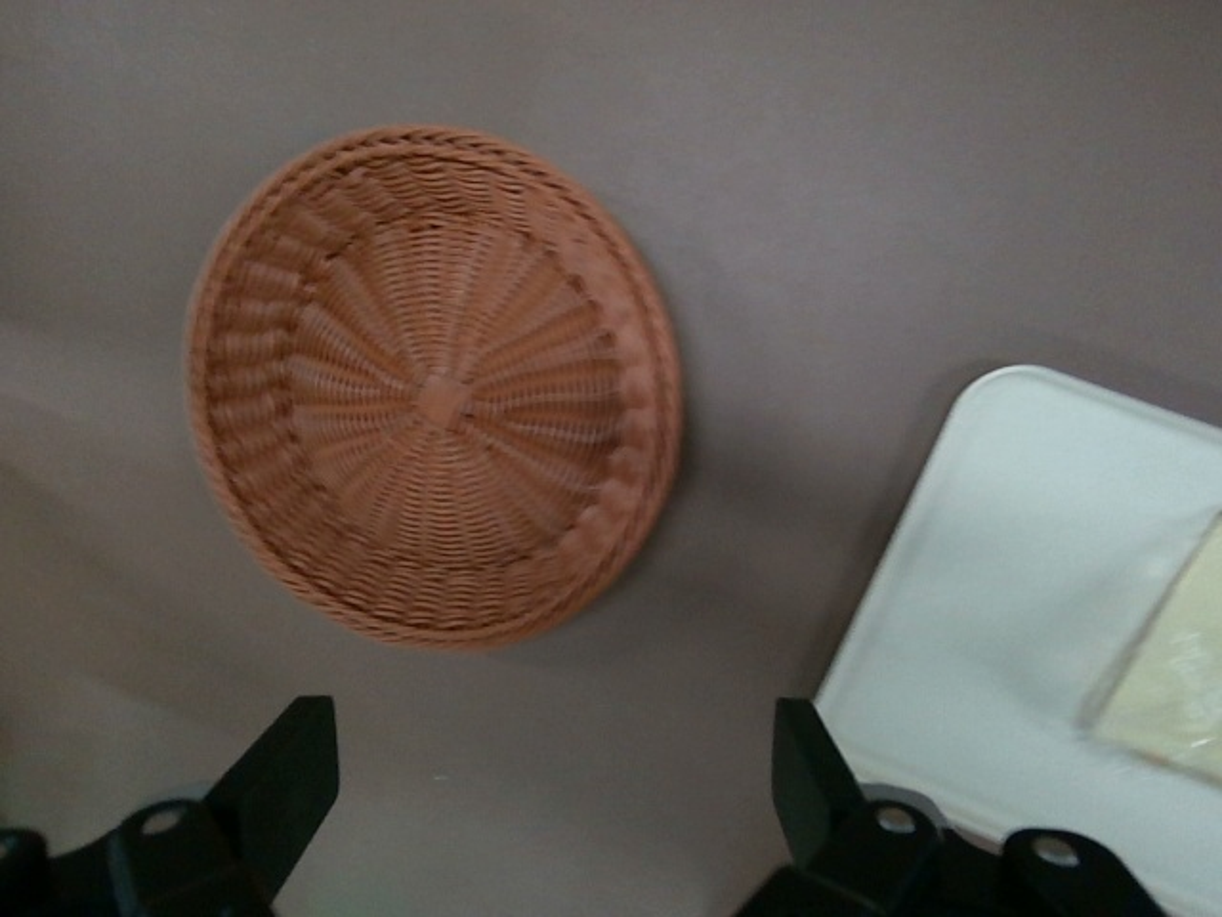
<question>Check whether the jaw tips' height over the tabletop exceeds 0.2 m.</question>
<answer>Yes.</answer>
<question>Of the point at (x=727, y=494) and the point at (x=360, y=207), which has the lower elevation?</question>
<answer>The point at (x=727, y=494).</answer>
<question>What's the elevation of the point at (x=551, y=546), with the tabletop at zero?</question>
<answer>0.016 m.</answer>
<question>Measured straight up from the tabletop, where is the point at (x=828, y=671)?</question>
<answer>0.000 m.</answer>
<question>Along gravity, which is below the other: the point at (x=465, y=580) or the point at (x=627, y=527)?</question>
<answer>The point at (x=465, y=580).</answer>
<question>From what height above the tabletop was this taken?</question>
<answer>0.436 m.</answer>
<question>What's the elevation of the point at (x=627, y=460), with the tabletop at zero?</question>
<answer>0.028 m.</answer>
